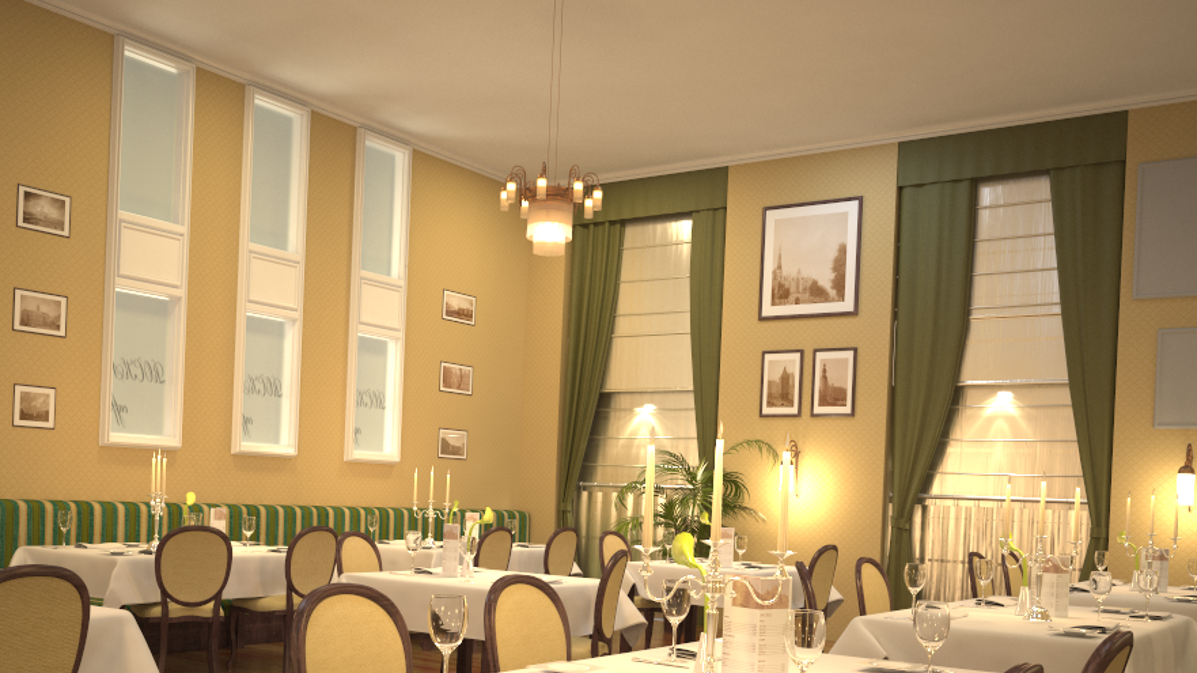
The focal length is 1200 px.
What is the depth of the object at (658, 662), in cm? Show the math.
Endpoints: (632, 660), (691, 664)
Physical size ~ 16.4 cm
Apparent size = sqrt((691 - 632)**2 + (664 - 660)**2) = 59 px
Depth = focal length * physical size / apparent size = 1200 * 16.4 / 59 = 333.6 cm
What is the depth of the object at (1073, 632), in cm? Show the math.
Endpoints: (1049, 629), (1102, 635)
Physical size ~ 20.0 cm
Apparent size = sqrt((1102 - 1049)**2 + (635 - 629)**2) = 53 px
Depth = focal length * physical size / apparent size = 1200 * 20.0 / 53 = 452.8 cm
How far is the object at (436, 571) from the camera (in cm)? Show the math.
Endpoints: (411, 571), (461, 572)
Physical size ~ 27.5 cm
Apparent size = sqrt((461 - 411)**2 + (572 - 571)**2) = 50 px
Depth = focal length * physical size / apparent size = 1200 * 27.5 / 50 = 660.0 cm
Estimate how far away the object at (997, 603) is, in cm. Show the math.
Endpoints: (972, 601), (1016, 604)
Physical size ~ 21.8 cm
Apparent size = sqrt((1016 - 972)**2 + (604 - 601)**2) = 44 px
Depth = focal length * physical size / apparent size = 1200 * 21.8 / 44 = 594.5 cm
